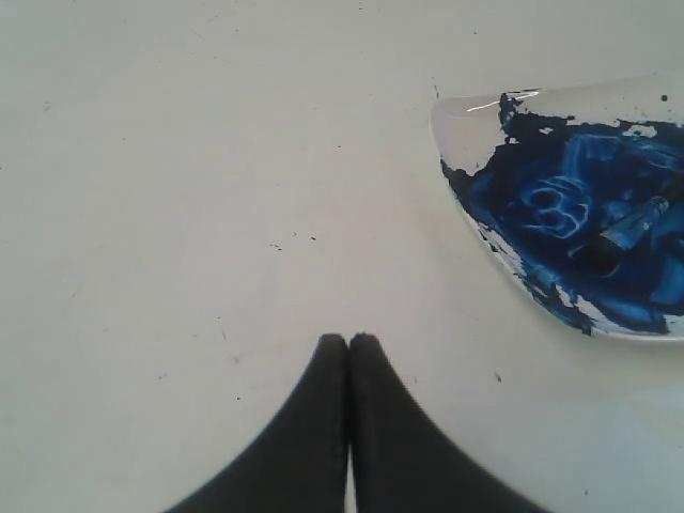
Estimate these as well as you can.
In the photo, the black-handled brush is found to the right of the gripper.
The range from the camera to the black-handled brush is 32 cm.
